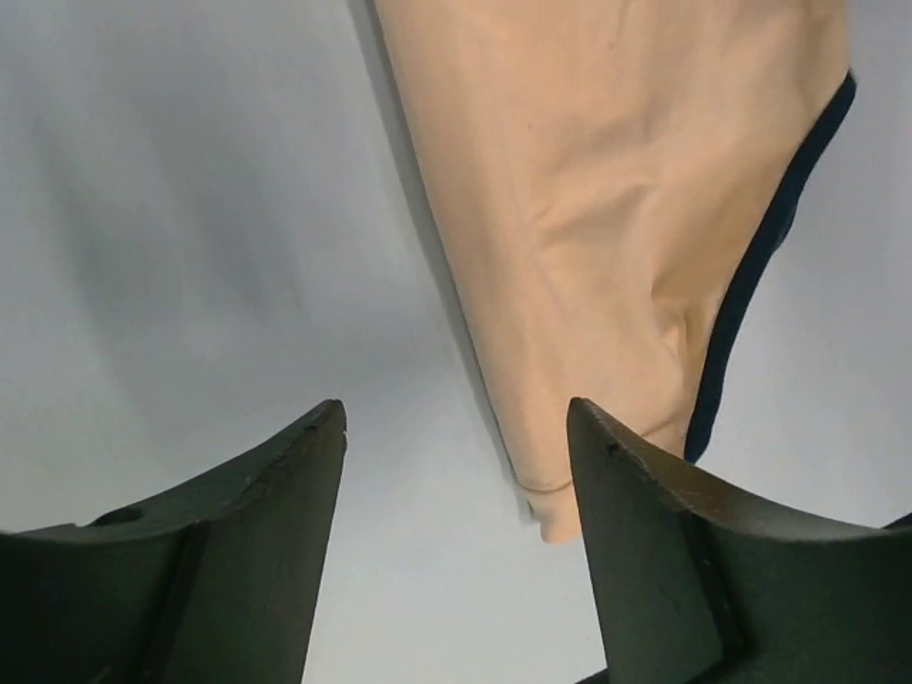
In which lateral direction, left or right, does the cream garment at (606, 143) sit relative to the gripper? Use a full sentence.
To grasp the cream garment at (606, 143), the jaws have to slide right.

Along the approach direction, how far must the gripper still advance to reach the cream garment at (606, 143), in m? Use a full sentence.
The approach depth from the fingertips to the cream garment at (606, 143) is about 0.095 m.

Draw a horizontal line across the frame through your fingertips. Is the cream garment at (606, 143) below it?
No.

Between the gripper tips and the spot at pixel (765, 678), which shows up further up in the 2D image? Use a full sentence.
The gripper tips are further up in the 2D image.

